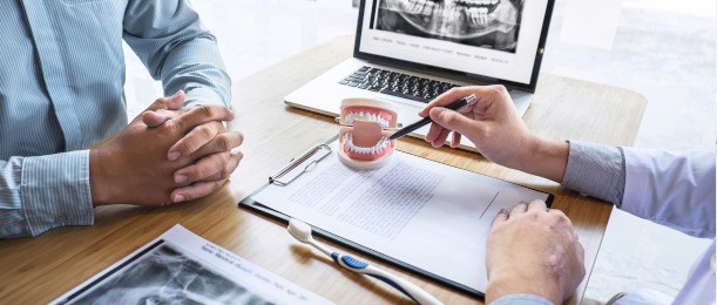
Along its longest axis, how long is the printed document at (405, 210)? I need it in cm. No need to be exact. Just the number.
32
At what distance from the camera does the dental model of teeth appear? I need it in cm. No need to be exact. Just the number.
88
Looking at the picture, what's the actual width of the dental model of teeth? I need it in cm. No need to be exact. Just the number.
6
What's the length of the vector from the laptop keyboard at (397, 83) to the dental model of teeth at (365, 133)? I need it in cm. No need to be exact. Just the number.
23
